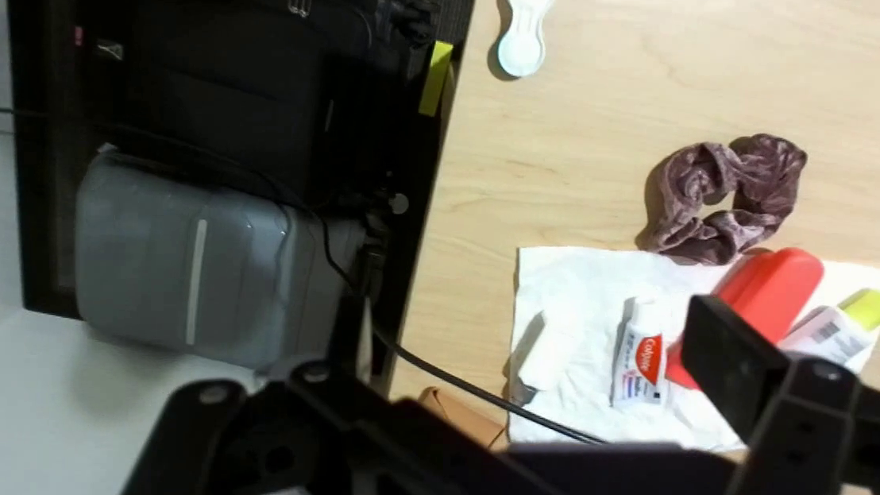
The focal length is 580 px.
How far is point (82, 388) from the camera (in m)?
1.079
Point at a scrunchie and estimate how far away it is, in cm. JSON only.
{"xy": [751, 167], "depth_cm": 36.9}
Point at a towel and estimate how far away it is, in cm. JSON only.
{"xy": [578, 280], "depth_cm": 43.3}
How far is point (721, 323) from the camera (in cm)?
14.1
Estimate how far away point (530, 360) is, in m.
0.448
